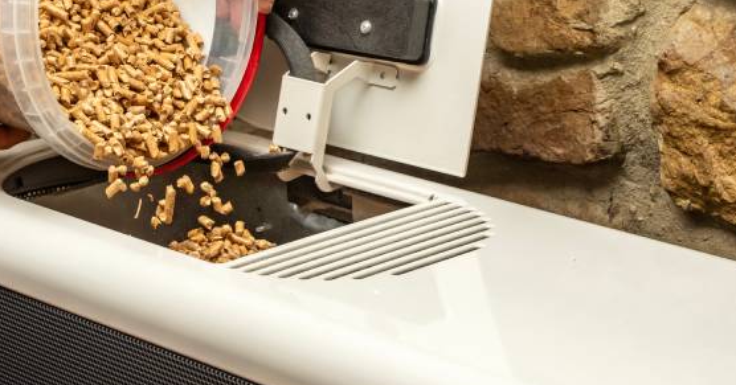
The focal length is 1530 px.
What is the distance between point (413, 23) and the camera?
3.69ft

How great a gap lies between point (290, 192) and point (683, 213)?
31cm

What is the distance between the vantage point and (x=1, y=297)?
3.53ft

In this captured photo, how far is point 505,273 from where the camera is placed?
0.99 meters

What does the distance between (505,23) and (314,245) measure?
0.95ft

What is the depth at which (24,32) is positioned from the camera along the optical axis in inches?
40.2

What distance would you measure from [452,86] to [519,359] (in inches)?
13.0

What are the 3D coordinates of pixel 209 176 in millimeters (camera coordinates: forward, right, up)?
(1225, -124, 12)

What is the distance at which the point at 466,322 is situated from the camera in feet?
2.97

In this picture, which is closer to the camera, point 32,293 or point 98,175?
point 32,293

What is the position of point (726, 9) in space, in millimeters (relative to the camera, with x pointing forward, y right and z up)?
(1086, 256, 131)

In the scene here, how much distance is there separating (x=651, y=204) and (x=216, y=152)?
34 cm

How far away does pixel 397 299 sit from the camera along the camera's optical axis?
0.94 meters

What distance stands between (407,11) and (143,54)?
192 mm

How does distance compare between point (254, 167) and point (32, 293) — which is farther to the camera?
point (254, 167)

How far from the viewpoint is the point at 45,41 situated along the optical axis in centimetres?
105

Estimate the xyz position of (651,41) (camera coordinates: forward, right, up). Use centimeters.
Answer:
(114, 21, 11)

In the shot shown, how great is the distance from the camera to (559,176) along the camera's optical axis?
1233mm

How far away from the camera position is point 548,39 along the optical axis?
1186 mm

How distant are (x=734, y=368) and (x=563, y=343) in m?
0.10
